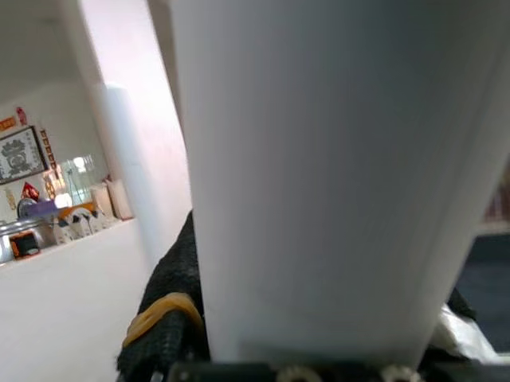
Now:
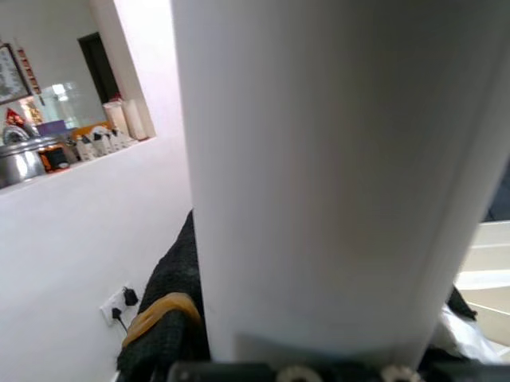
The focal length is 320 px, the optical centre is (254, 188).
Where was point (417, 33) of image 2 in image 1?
out of view
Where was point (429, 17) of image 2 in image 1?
out of view
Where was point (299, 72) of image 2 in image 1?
out of view
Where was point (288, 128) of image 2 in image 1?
out of view
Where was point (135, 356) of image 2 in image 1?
on the gripper
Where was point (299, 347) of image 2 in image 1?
moved
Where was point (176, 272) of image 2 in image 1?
on the gripper
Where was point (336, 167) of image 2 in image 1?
out of view
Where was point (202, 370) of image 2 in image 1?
on the gripper
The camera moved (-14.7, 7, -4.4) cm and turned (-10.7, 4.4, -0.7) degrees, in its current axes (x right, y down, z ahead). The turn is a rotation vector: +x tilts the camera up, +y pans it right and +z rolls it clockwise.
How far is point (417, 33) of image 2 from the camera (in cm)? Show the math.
Same point in image 1: out of view, so can't triangulate
Estimated depth ~ 4.3 cm
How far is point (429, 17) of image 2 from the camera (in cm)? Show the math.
Same point in image 1: out of view, so can't triangulate
Estimated depth ~ 4.3 cm
